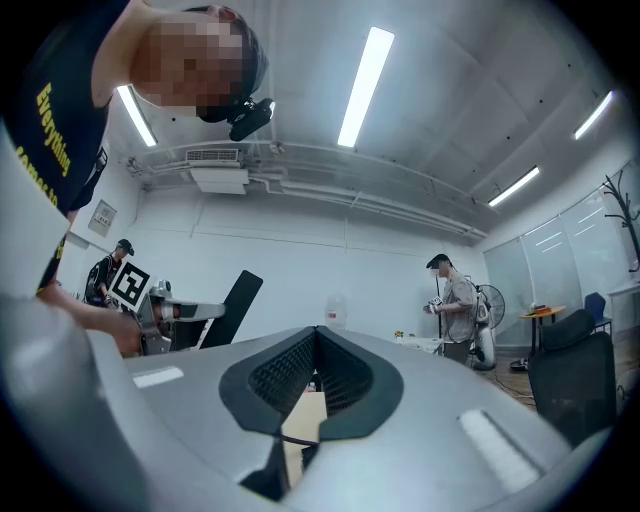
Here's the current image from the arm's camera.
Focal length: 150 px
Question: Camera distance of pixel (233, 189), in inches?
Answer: Relative to the camera, pixel (233, 189) sits at a depth of 85.9 in.

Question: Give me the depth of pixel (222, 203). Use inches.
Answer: The range from the camera to pixel (222, 203) is 93.7 in.

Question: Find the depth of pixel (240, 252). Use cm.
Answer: Relative to the camera, pixel (240, 252) sits at a depth of 214.1 cm.

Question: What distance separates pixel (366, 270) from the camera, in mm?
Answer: The depth of pixel (366, 270) is 2362 mm.

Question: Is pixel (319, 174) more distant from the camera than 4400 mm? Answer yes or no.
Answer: No

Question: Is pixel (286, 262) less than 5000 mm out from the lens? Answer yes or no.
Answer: Yes

